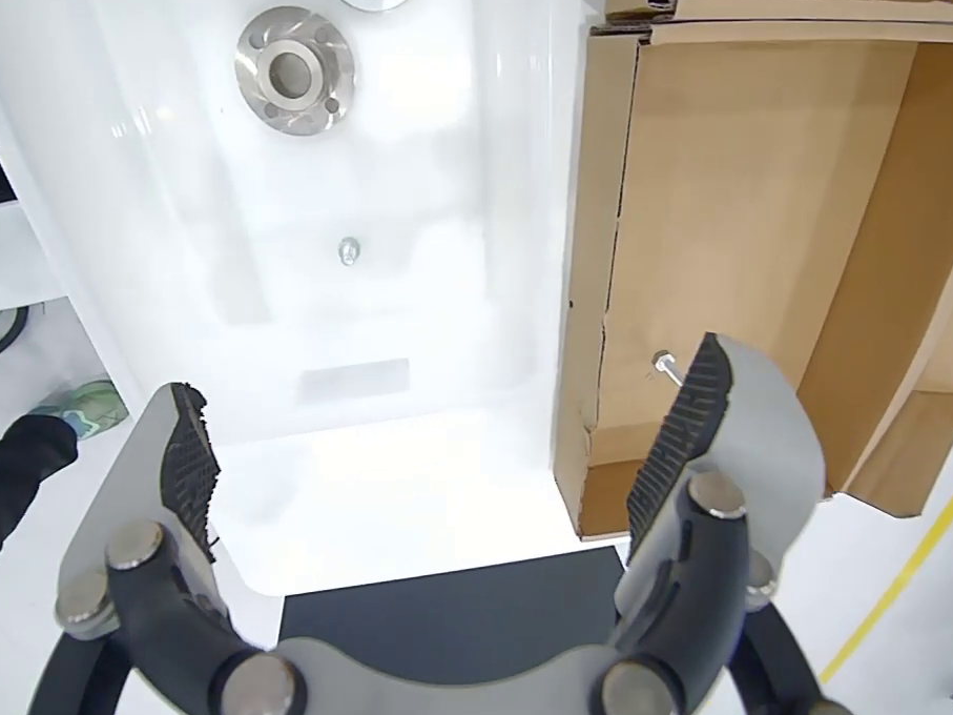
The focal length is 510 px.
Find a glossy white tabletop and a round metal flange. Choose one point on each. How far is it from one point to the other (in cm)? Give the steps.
Glossy white tabletop: at (396, 187), depth ≈ 28.3 cm
Round metal flange: at (293, 33), depth ≈ 22.7 cm
Gap in the image plane ≈ 6.6 cm
Depth gap = 28.3 - 22.7 = 5.6 cm
Straight-line distance = sqrt(gap in the image plane^2 + depth gap^2) = sqrt(6.6^2 + 5.6^2) = 8.7 cm
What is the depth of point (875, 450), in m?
0.414
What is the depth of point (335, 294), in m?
0.314
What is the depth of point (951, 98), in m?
0.258
